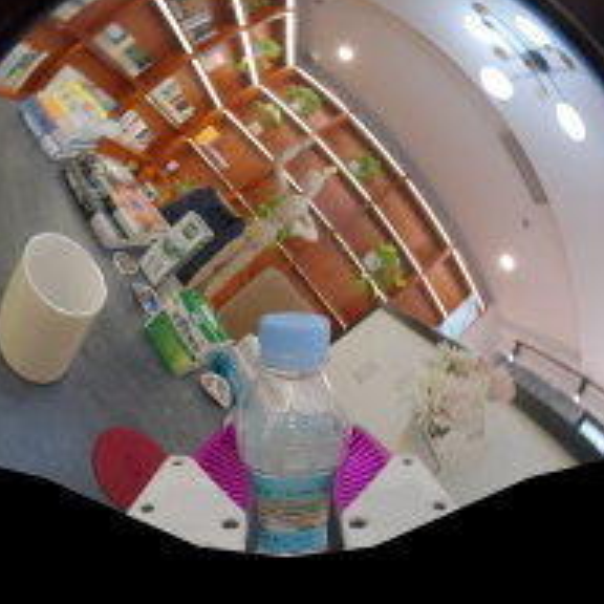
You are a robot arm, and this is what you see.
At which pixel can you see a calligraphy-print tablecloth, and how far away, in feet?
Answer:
I don't see the calligraphy-print tablecloth anywhere in the frame.
In the actual world, the table located at <77, 413> is how far from the surface at <495, 335>?
Answer:
10.4ft
